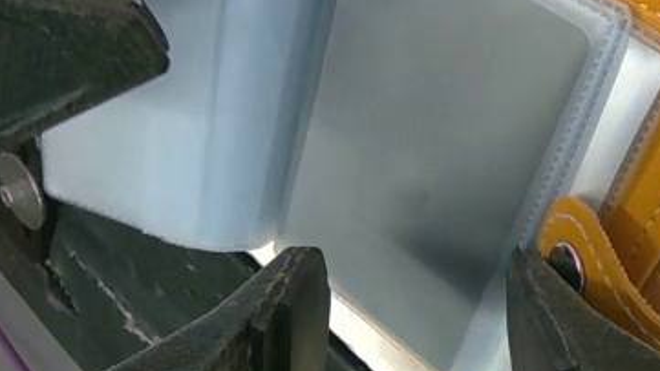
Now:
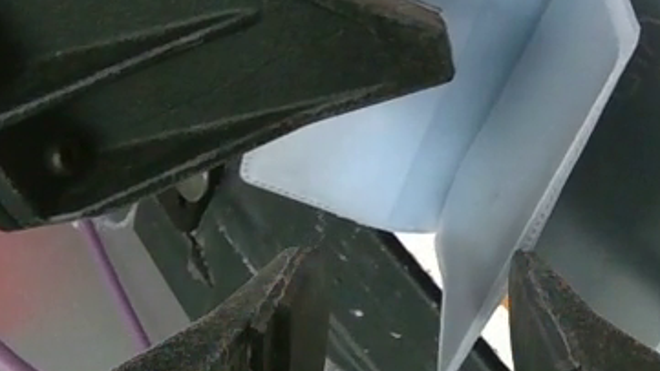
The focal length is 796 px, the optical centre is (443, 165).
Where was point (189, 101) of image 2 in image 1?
out of view
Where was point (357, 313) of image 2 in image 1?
hidden
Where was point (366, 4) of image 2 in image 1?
out of view
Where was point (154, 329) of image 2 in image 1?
[39, 369]
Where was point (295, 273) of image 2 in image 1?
on the gripper
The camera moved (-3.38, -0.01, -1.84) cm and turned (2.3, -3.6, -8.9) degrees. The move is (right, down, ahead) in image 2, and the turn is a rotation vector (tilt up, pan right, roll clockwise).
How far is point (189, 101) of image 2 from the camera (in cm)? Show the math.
Match in image 1: out of view, so can't triangulate
Depth by eye ≈ 14.4 cm
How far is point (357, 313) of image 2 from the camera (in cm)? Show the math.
Match in image 1: hidden, so can't triangulate
Depth by eye ≈ 26.7 cm
